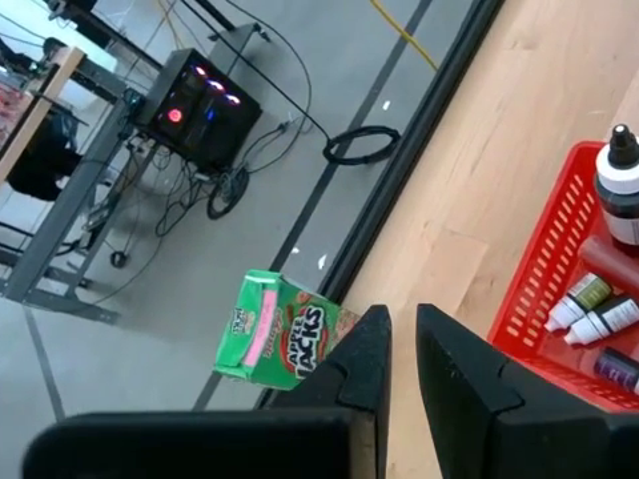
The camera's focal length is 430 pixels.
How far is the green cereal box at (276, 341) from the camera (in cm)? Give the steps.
Actual span ≈ 7.4 cm
Endpoints: (255, 382), (305, 290)
Span in pixels = √((305 − 255)² + (382 − 290)²) = 105 px
Depth = focal length × actual span / span in pixels = 430 × 7.4 / 105 = 30.3 cm
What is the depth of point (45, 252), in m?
2.246
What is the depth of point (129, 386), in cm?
215.0
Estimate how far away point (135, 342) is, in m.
2.287
